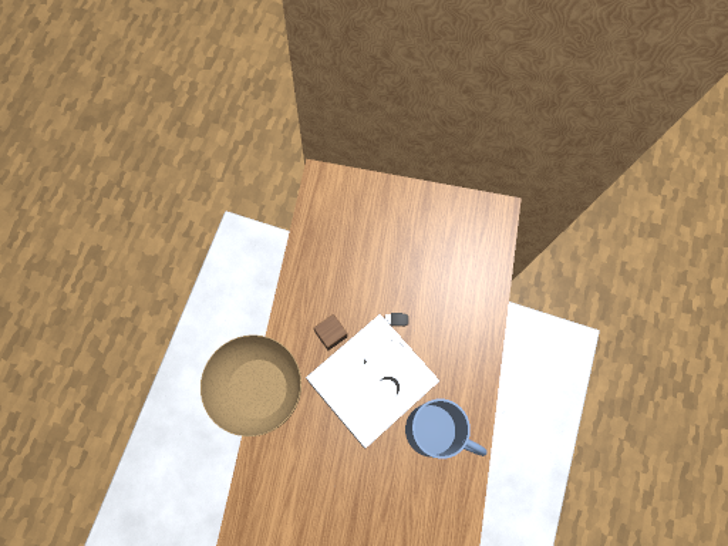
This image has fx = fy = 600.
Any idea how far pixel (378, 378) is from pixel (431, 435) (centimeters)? 12 centimeters.
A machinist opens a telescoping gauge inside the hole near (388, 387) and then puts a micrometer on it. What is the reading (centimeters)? 3 centimeters.
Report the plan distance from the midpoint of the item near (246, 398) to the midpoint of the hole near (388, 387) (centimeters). 19 centimeters.
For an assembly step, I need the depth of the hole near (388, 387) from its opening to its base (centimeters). 5 centimeters.
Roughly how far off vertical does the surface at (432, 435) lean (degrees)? 90 degrees.
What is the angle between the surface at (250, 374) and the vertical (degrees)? 90 degrees.
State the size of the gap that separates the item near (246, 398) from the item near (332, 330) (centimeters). 5 centimeters.
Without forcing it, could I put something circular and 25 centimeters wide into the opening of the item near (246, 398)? No.
